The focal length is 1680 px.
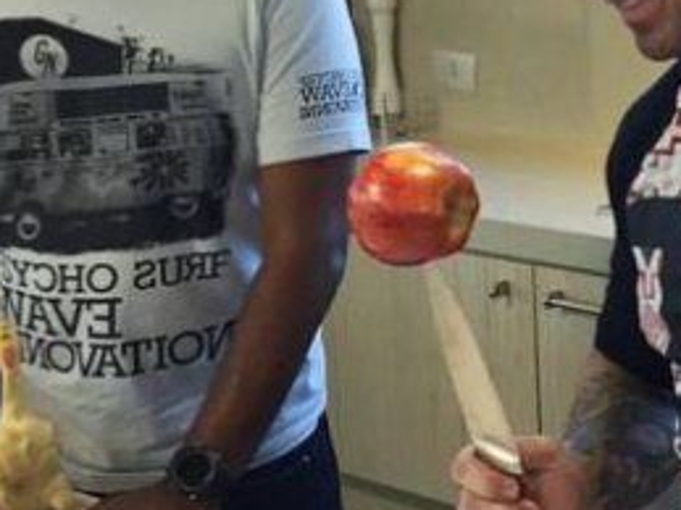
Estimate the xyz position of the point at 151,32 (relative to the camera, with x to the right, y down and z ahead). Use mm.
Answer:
(-174, -205, 1567)

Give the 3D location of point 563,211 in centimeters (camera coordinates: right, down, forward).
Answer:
(33, -6, 248)

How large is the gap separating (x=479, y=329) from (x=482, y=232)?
150 millimetres

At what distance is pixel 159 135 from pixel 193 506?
35 centimetres

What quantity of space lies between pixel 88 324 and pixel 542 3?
61.3 inches

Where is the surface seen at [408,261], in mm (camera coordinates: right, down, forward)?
(45, 4, 1102)

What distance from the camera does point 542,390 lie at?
7.99ft

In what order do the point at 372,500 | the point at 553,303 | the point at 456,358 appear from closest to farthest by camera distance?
the point at 456,358 < the point at 553,303 < the point at 372,500

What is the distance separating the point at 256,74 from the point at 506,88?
5.04 feet

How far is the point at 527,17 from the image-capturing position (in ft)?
9.75

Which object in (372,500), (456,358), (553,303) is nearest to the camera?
(456,358)

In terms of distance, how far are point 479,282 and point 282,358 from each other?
984 mm

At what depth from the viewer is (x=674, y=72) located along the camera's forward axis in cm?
126

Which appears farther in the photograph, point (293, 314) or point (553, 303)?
point (553, 303)

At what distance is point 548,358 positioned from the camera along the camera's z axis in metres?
2.41

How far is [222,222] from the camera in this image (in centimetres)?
159

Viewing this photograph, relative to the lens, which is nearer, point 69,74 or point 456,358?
point 456,358

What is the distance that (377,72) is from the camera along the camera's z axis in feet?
10.5

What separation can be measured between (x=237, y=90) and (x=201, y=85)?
0.11 ft

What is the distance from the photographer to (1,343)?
1.40 meters

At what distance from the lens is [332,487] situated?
5.67 feet

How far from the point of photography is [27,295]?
1621 mm

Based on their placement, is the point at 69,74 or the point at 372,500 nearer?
the point at 69,74
